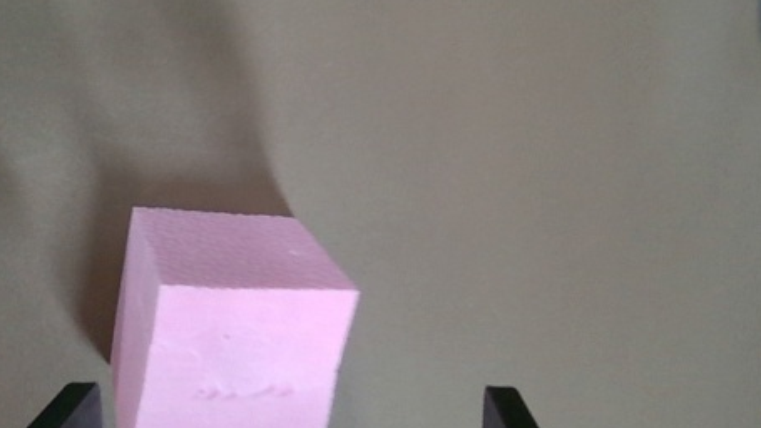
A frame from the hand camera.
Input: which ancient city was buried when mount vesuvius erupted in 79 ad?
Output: pompeii was buried by that eruption, along with nearby towns like herculaneum.
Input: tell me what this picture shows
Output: a pink foam-looking cube sits on a plain grayish-beige surface, with two dark gripper tips poking in at the bottom.
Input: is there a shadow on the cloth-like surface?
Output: yes, there's a dark shadow on the left side.
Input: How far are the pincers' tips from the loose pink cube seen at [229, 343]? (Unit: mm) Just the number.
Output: 29
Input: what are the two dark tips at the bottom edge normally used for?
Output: they look like gripper fingers, which are used for grasping and holding things.
